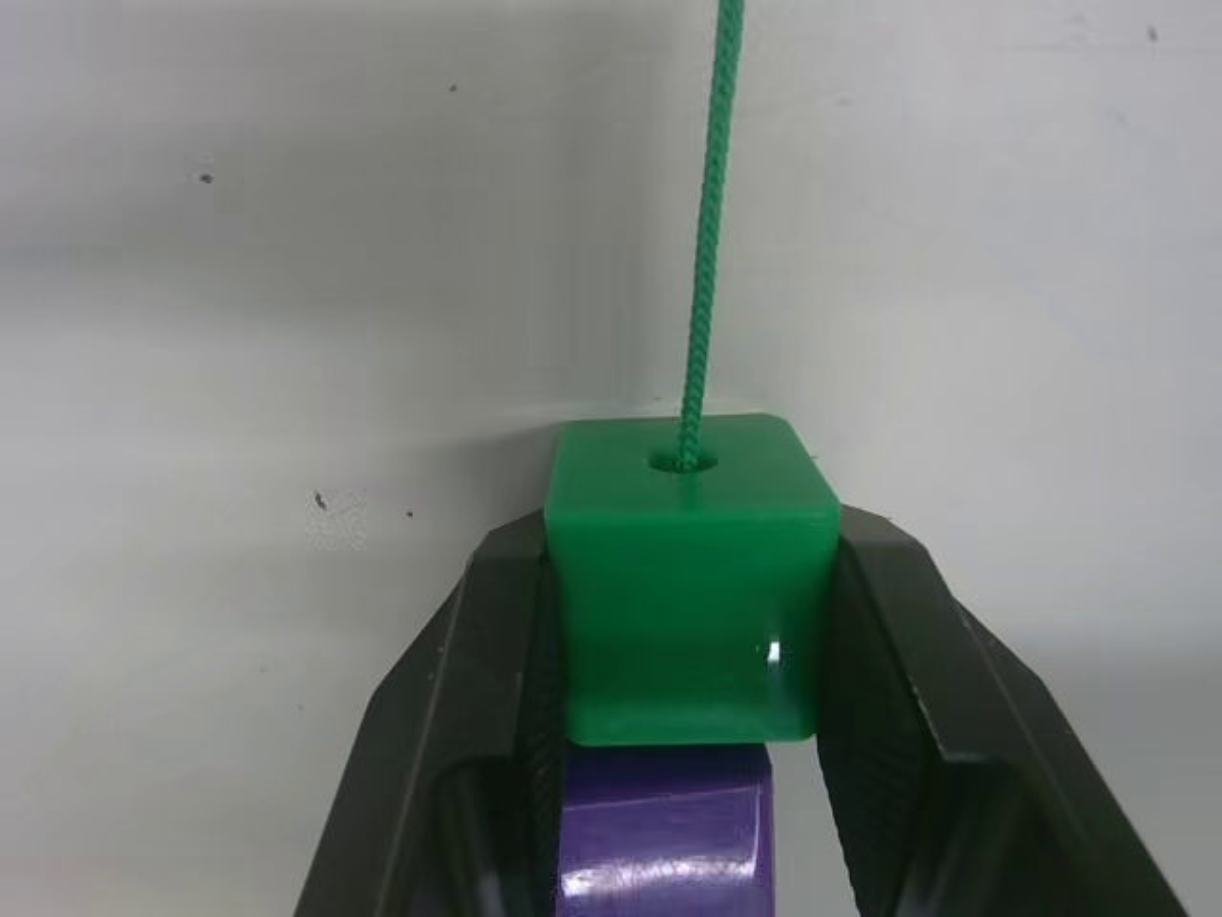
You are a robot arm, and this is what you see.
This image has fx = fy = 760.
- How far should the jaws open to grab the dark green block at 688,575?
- About 0.027m
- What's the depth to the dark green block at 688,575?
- About 0.075m
